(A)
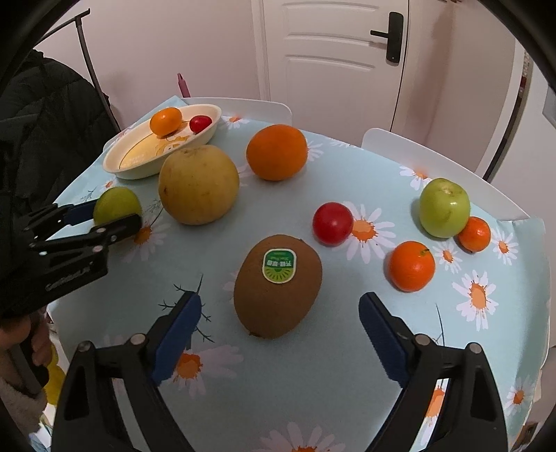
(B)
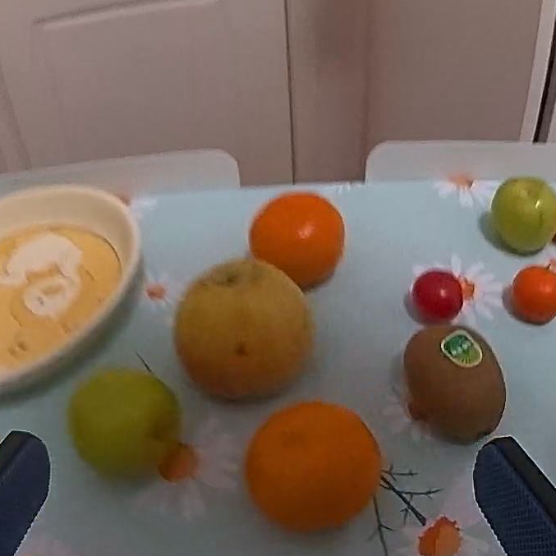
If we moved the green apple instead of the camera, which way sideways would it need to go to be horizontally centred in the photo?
right
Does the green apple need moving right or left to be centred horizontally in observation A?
left
